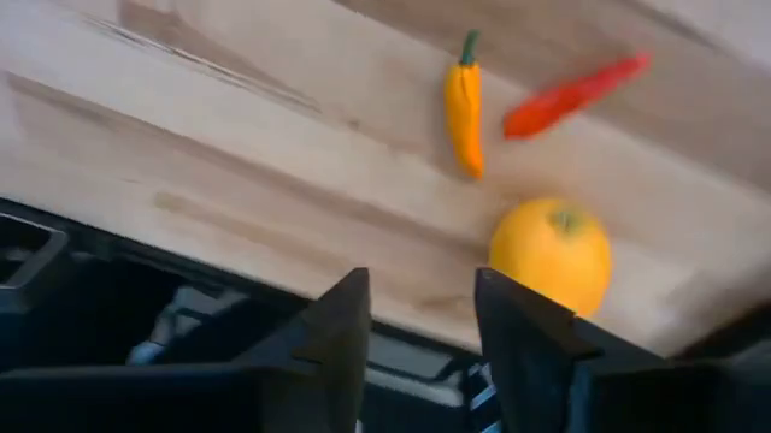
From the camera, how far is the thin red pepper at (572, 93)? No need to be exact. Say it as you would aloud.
fifteen centimetres
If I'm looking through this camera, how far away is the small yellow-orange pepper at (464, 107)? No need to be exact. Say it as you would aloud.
sixteen centimetres
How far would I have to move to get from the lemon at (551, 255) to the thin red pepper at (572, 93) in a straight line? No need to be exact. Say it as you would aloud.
seven centimetres
